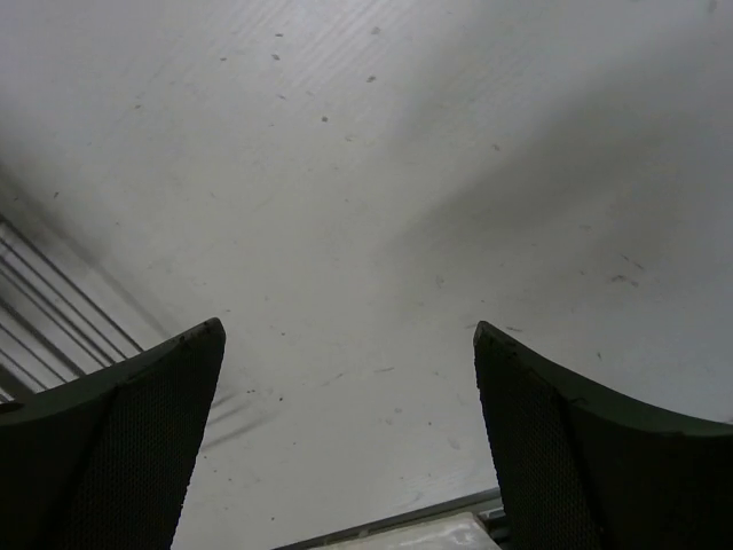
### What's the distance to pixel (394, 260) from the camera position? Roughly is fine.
11 in.

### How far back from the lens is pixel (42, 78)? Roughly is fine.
11 in.

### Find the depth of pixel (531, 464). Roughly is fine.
4 in.

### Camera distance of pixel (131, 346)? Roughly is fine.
15 in.

